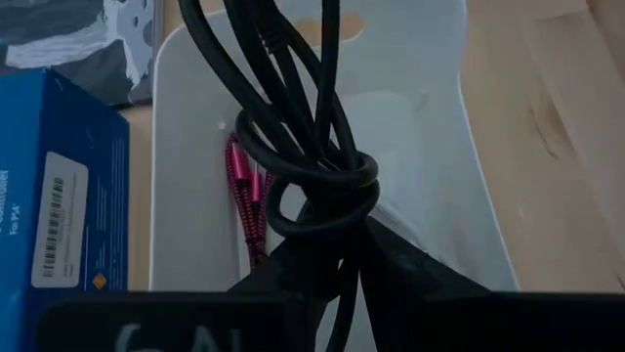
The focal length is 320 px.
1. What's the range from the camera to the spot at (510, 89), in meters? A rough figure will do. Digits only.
0.20
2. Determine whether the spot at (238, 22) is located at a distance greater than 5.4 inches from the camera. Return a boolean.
false
